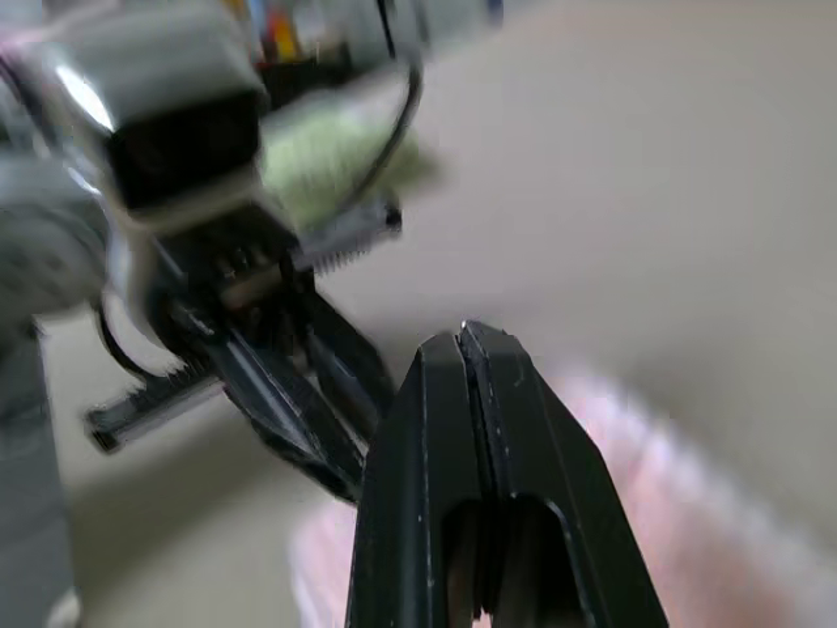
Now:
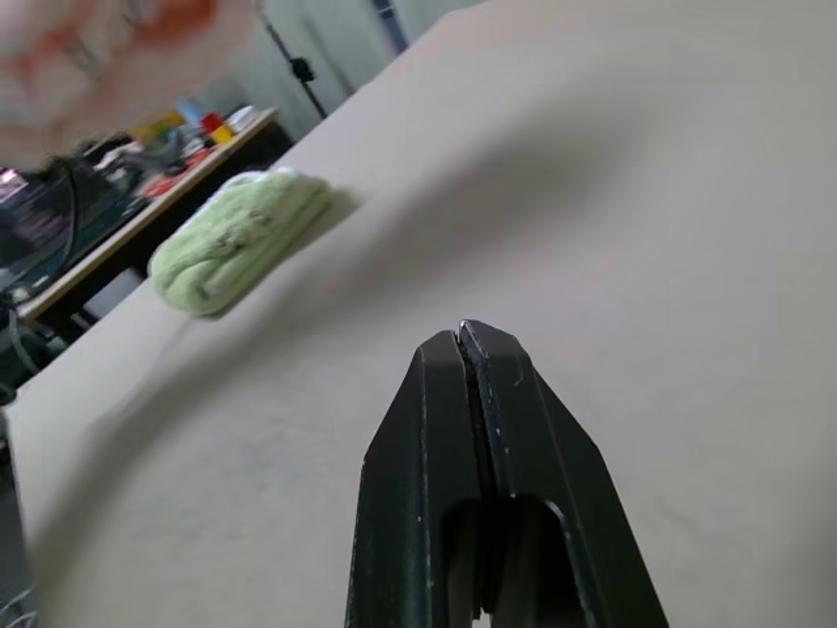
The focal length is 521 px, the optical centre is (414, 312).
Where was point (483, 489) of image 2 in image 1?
on the gripper
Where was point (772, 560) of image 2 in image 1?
out of view
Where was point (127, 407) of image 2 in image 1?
hidden
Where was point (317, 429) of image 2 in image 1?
hidden
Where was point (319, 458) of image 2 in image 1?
hidden
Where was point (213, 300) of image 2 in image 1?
hidden
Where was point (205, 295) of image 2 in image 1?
hidden
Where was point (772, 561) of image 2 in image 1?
out of view
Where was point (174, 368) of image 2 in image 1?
hidden
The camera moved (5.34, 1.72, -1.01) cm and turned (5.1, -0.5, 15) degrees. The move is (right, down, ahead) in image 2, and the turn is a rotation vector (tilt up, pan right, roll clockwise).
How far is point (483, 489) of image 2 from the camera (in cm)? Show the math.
In image 1: it moves with the camera, so can't triangulate
Estimated depth ~ 6.1 cm
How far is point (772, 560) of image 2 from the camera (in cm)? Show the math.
In image 1: out of view, so can't triangulate
Estimated depth ~ 12.7 cm
